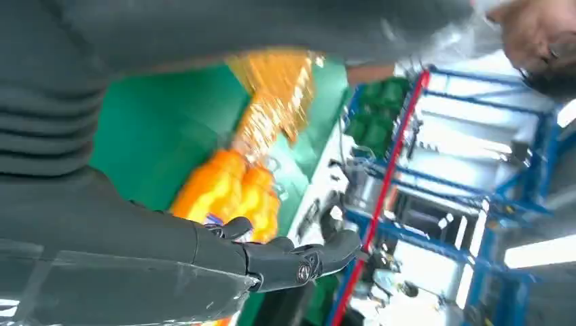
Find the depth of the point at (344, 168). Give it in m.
0.942 m
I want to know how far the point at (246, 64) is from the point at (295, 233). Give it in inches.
24.8 in
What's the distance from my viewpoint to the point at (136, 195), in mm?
337 mm
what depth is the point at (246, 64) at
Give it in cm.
42.5 cm
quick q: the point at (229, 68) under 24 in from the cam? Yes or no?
yes
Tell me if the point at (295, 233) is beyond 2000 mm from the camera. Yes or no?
no
